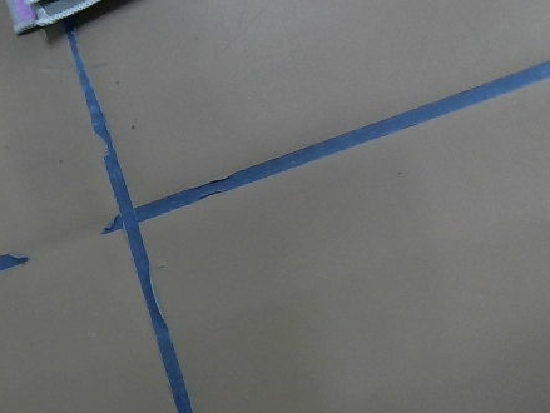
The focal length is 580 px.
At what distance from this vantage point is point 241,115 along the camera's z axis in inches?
14.89

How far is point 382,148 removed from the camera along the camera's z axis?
371mm

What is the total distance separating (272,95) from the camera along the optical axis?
1.242 feet

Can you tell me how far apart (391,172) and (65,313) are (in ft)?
0.750

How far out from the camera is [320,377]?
0.359 meters

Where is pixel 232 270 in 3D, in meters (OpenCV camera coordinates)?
(-0.027, 0.041, 0.368)

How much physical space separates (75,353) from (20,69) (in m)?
0.198

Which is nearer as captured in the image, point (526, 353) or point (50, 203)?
point (526, 353)

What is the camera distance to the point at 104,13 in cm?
39.0

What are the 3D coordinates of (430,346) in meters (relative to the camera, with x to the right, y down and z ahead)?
(0.093, 0.084, 0.358)

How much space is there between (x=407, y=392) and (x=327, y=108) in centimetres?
18.2

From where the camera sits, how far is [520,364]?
354mm

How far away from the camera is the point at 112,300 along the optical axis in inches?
14.58

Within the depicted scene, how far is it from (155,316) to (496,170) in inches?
9.09

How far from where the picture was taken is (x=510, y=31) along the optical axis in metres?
0.374

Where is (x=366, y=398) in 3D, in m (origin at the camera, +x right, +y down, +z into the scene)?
(0.055, 0.116, 0.357)

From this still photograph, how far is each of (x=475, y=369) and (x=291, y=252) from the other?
0.128m

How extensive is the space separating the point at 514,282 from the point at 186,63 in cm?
24.8

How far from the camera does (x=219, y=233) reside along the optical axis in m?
0.371
